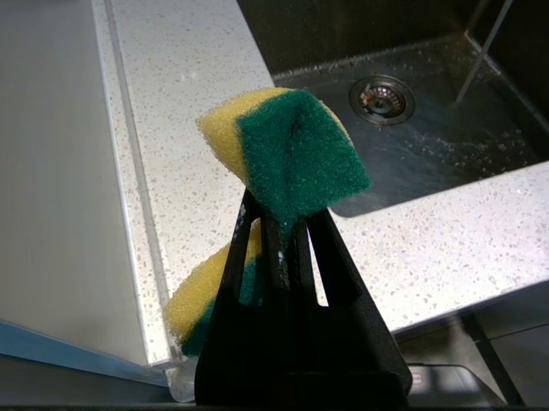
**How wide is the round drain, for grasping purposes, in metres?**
0.113

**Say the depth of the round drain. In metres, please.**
0.674

